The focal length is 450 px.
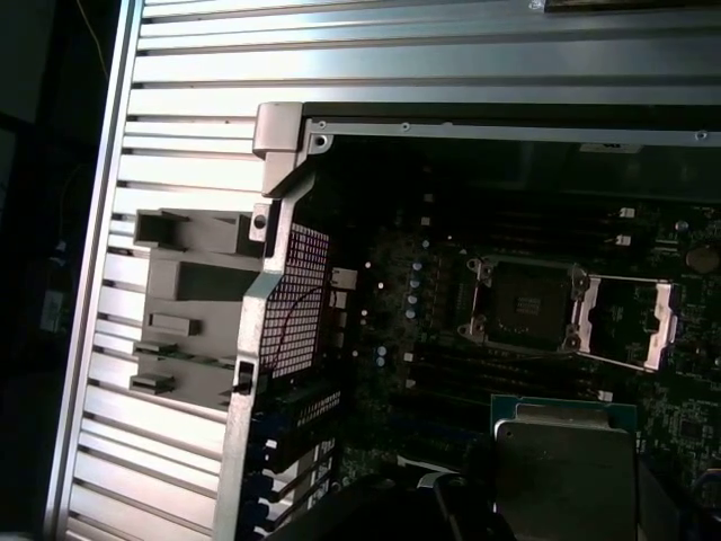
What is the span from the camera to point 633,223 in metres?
0.312

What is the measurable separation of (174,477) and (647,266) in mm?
469

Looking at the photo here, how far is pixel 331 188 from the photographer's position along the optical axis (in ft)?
1.017

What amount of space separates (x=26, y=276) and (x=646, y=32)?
168.0 centimetres

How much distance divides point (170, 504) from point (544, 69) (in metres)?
0.545

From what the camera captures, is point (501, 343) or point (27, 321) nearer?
point (501, 343)

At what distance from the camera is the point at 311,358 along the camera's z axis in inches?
13.50

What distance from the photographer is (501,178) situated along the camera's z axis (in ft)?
1.008

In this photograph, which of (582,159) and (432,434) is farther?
(432,434)

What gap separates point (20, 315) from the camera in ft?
4.639

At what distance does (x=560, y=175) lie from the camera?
0.282 metres

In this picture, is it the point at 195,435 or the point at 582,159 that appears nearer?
the point at 582,159

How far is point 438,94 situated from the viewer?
38.4cm

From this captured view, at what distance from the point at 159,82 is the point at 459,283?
381 millimetres

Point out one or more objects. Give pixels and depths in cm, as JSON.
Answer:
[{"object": "cpu", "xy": [563, 457], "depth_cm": 12.6}]

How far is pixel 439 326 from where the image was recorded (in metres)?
0.351

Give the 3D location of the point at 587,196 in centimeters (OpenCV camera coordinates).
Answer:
(16.4, -5.8, 32.0)

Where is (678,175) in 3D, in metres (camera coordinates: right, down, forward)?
(0.182, -0.058, 0.251)
